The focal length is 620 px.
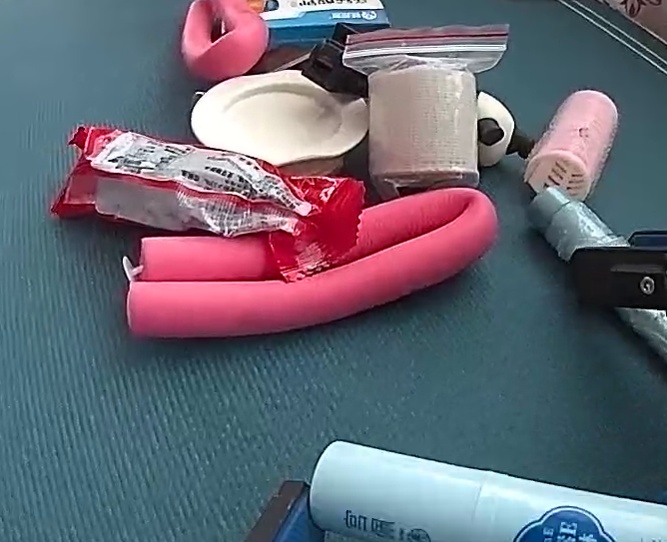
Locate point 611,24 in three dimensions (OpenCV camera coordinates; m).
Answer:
(0.192, -0.187, 0.392)

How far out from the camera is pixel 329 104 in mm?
233

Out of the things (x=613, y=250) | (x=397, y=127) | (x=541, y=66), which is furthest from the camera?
(x=541, y=66)

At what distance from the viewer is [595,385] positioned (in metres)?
0.171

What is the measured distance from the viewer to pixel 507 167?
9.71 inches

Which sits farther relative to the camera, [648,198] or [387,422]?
[648,198]

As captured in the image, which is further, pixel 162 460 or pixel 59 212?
pixel 59 212

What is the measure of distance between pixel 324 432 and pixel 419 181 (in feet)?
0.300

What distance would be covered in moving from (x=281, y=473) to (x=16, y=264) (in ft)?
0.403

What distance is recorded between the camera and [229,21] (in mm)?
263

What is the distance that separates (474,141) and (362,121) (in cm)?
4.2

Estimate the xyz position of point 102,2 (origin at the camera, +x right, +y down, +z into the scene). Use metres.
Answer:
(-0.157, -0.171, 0.351)

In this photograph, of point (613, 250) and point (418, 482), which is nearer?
point (418, 482)

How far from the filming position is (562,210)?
20.8 centimetres

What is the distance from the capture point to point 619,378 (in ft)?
0.566

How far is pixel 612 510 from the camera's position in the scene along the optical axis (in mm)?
93

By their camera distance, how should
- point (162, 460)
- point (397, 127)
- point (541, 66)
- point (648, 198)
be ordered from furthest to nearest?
point (541, 66), point (648, 198), point (397, 127), point (162, 460)

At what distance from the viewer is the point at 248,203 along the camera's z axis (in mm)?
180

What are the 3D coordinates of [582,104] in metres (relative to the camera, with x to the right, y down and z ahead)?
(0.107, -0.077, 0.250)

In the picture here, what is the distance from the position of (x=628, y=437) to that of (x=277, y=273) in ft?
0.372

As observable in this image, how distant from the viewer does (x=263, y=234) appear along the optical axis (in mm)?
182

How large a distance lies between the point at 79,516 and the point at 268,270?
8.7 centimetres

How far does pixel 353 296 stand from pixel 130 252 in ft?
0.266
